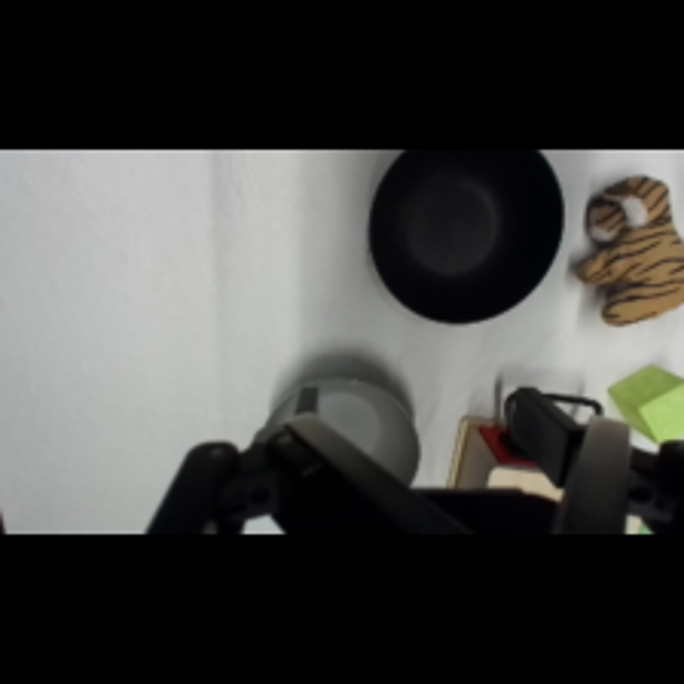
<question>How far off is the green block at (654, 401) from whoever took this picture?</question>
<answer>388 mm</answer>
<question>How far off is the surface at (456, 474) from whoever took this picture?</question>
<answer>463 mm</answer>
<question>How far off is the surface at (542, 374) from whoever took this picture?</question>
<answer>436 mm</answer>
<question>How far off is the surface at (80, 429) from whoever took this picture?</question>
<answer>493 mm</answer>
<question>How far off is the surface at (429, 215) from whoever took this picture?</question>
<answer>397 mm</answer>
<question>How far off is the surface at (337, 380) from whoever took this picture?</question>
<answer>421 mm</answer>
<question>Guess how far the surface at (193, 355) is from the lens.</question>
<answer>457 mm</answer>
